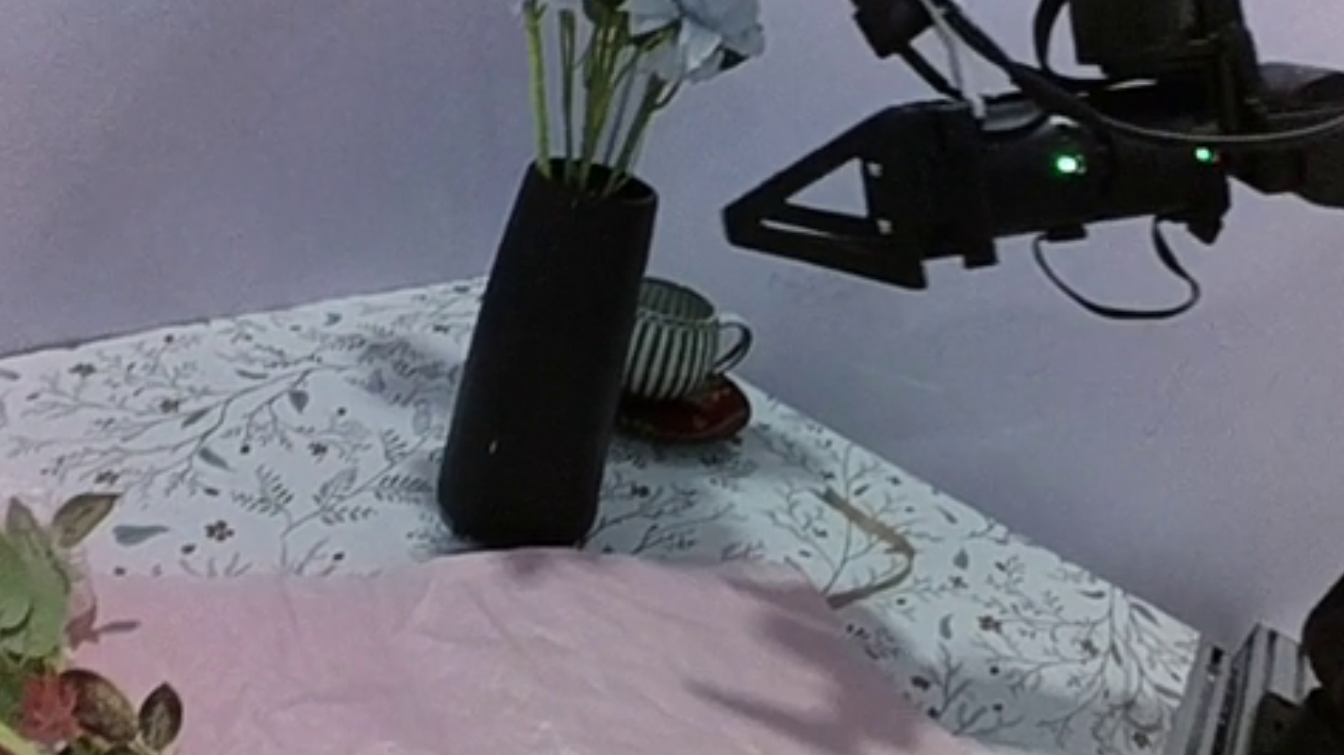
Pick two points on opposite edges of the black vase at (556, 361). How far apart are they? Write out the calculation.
True span: about 8.3 cm
Opposite edges: (471, 344), (621, 374)
Span in pixels = sqrt((621 - 471)^2 + (374 - 344)^2) = 153 px
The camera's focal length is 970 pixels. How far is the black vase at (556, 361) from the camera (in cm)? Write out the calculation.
Depth = focal length * true span / span in pixels = 970 * 8.3 / 153 = 52.6 cm
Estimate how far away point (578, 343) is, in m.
0.49
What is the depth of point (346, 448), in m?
0.56
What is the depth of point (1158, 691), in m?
0.59
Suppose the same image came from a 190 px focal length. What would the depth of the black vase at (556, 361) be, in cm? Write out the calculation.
Depth = focal length * true span / span in pixels = 190 * 8.3 / 153 = 10.3 cm
